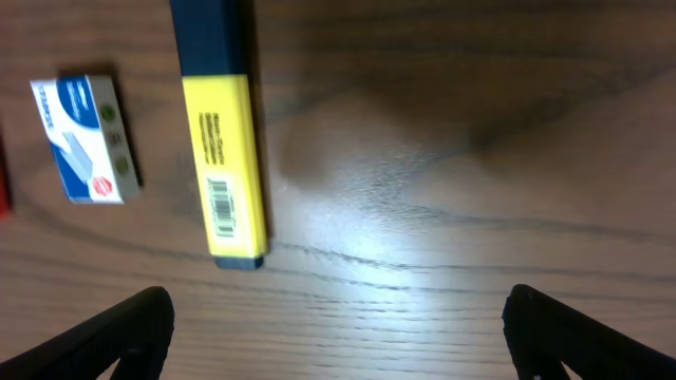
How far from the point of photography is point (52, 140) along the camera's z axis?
0.475 ft

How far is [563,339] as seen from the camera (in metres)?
0.070

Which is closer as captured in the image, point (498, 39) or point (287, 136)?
point (498, 39)

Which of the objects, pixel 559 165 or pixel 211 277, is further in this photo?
pixel 211 277

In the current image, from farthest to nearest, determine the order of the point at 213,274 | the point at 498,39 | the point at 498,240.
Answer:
the point at 213,274, the point at 498,240, the point at 498,39

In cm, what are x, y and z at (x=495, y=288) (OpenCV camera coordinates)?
(7.0, 4.3, 14.8)

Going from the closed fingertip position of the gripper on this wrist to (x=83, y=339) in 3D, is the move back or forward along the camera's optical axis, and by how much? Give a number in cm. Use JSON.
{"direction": "back", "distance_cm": 2.9}

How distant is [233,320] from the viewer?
0.177 meters

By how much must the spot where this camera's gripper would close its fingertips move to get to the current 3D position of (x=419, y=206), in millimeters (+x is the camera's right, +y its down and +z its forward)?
(36, -27, 48)

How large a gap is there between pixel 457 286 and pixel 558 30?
10.6 cm

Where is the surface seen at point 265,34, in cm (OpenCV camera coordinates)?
(-2.7, -6.0, 13.3)

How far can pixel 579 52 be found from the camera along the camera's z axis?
0.117 metres

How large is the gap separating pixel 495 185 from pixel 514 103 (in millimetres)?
32

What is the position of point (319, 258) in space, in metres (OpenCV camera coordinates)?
(-0.007, 0.032, 0.158)

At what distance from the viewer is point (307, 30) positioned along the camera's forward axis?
13.0cm

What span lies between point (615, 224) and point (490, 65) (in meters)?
0.079

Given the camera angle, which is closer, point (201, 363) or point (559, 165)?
point (559, 165)

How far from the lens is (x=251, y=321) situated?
17.5 cm

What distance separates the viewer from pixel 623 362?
59mm

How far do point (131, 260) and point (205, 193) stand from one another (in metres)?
0.072

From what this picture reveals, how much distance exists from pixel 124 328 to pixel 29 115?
0.479ft

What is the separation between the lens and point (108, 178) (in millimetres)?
146

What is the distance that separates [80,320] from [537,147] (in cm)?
25.1

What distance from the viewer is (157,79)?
145mm

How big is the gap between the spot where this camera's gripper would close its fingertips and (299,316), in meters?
0.082

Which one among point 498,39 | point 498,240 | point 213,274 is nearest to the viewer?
point 498,39

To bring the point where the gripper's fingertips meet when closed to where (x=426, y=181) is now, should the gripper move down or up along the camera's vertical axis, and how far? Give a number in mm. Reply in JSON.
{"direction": "up", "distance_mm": 38}
